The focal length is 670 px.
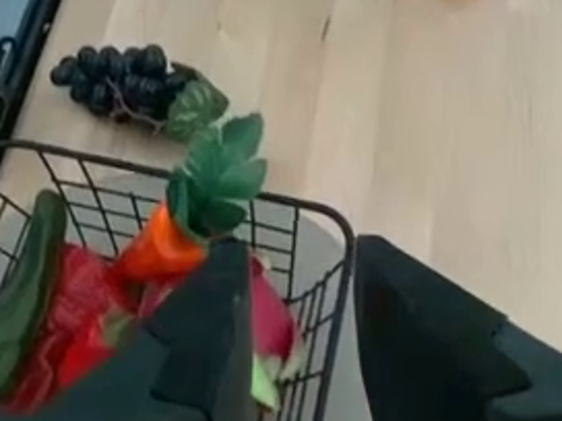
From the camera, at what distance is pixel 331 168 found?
50.7 cm

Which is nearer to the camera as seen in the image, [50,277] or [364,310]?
[364,310]

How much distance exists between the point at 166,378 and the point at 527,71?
529 millimetres

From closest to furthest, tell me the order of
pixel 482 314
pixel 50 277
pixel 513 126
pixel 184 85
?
1. pixel 482 314
2. pixel 50 277
3. pixel 184 85
4. pixel 513 126

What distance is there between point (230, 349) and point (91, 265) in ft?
1.208

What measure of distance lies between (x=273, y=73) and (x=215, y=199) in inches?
9.46

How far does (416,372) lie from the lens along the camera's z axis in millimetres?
78

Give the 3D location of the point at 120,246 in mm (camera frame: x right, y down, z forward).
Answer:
(-120, 26, 488)

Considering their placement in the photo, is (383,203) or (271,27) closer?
(383,203)

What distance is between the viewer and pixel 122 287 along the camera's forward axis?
414 millimetres

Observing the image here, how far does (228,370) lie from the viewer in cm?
7.0

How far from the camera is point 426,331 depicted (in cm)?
7.5

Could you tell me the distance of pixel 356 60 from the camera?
0.540m

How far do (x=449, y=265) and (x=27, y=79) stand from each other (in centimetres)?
36.8

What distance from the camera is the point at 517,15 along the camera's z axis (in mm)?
552

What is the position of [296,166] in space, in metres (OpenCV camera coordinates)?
(0.011, -0.035, 0.508)

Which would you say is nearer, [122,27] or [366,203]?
[366,203]

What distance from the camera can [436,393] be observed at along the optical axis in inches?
2.88

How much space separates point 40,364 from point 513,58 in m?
0.419

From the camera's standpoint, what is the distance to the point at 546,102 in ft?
1.717

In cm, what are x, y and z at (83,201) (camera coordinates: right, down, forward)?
(-15.3, -0.8, 50.0)

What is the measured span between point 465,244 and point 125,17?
33.8 cm

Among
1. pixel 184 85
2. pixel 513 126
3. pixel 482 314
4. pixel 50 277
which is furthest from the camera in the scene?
pixel 513 126
